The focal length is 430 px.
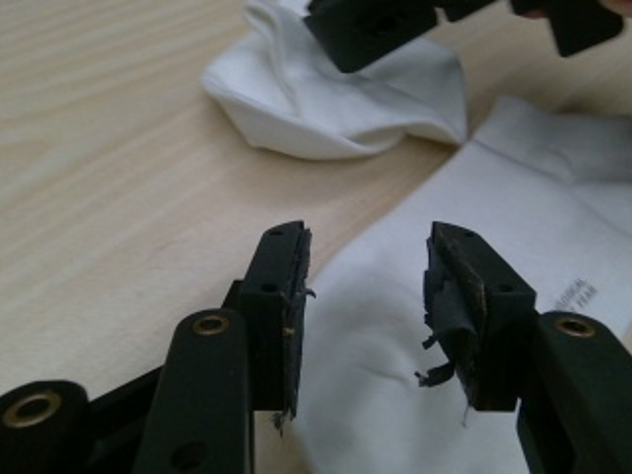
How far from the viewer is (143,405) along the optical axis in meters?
0.067

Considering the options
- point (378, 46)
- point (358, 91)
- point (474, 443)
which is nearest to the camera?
point (474, 443)

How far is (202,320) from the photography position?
2.85 inches

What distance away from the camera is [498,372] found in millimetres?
73

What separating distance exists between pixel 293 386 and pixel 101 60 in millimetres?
158

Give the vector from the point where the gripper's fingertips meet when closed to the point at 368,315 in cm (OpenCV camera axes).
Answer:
(0.2, 1.6, 1.6)

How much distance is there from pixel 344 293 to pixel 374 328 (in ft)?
0.046

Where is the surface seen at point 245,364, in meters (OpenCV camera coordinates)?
(-0.010, 0.018, 0.062)

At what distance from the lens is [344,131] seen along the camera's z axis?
0.502 feet

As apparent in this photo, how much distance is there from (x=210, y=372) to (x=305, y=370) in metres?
0.062

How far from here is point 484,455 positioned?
0.112 m

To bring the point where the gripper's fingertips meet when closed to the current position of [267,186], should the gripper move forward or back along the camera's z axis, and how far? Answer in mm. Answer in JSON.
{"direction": "forward", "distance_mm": 37}

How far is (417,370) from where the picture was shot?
0.397 ft

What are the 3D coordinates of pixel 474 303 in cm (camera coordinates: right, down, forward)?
(2.8, 1.2, 7.5)

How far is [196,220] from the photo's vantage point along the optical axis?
0.140m

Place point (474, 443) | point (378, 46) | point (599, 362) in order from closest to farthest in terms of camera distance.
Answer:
point (599, 362) → point (474, 443) → point (378, 46)

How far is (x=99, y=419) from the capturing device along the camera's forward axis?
0.206 ft

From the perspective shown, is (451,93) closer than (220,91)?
No

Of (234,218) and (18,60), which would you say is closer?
(234,218)

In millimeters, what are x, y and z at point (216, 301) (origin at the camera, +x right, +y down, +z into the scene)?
(-29, 19, 127)

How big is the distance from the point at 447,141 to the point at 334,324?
3.46 inches

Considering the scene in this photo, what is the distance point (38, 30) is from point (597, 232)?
9.23 inches

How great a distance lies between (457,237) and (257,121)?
8.7cm

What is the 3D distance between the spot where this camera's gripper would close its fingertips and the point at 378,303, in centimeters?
2.3

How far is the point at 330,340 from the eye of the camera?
124 millimetres

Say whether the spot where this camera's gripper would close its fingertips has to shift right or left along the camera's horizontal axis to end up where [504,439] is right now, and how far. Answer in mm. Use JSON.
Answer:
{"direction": "right", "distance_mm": 37}

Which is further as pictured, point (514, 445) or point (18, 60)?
point (18, 60)
